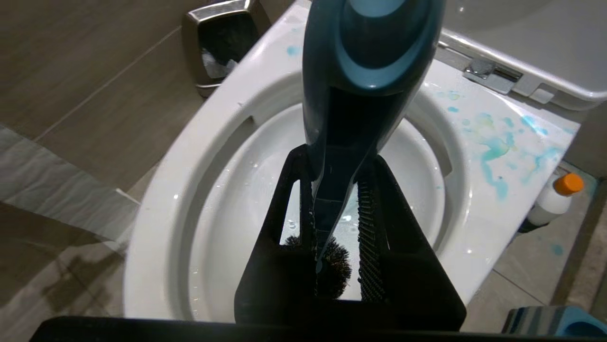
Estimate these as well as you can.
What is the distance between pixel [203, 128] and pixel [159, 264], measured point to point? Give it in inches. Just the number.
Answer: 6.3
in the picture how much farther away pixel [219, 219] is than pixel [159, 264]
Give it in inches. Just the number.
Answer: 4.3
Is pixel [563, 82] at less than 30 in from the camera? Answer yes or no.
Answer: Yes.
